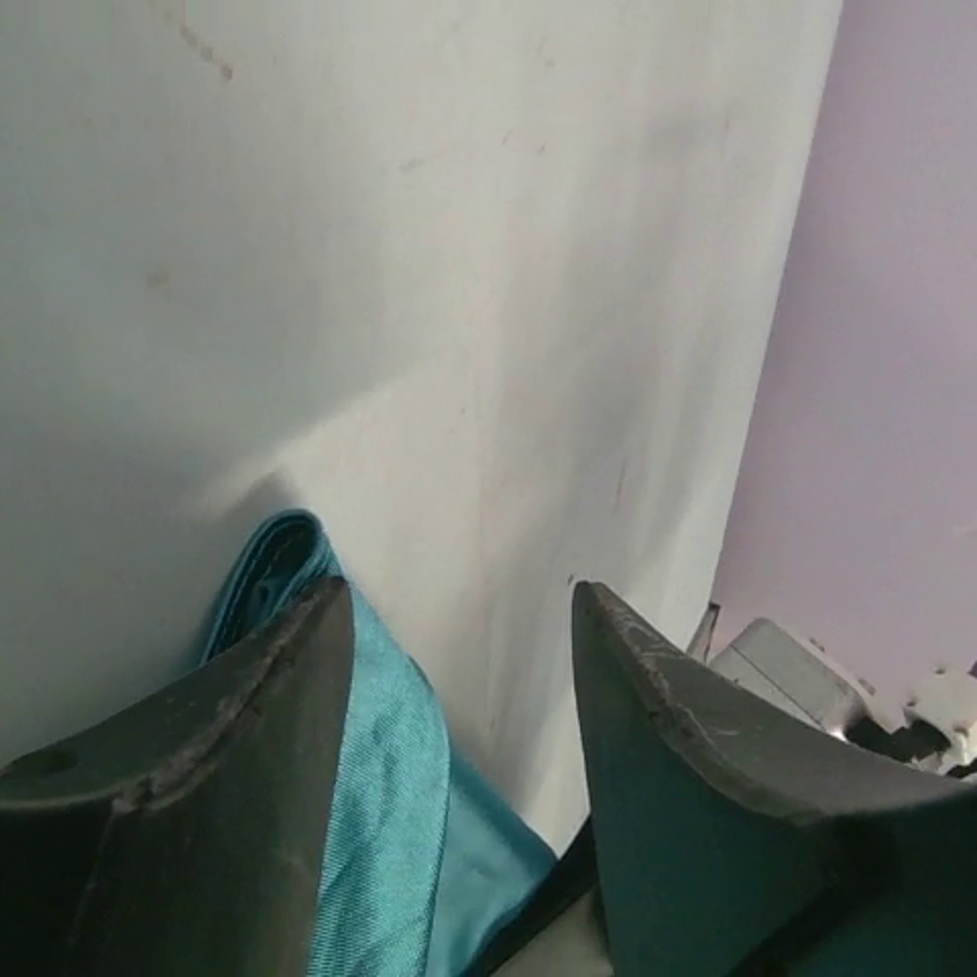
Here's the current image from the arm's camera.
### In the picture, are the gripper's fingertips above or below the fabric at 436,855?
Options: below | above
above

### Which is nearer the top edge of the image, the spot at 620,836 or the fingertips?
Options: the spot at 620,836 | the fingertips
the fingertips

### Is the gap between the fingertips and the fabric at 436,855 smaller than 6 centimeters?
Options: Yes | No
No

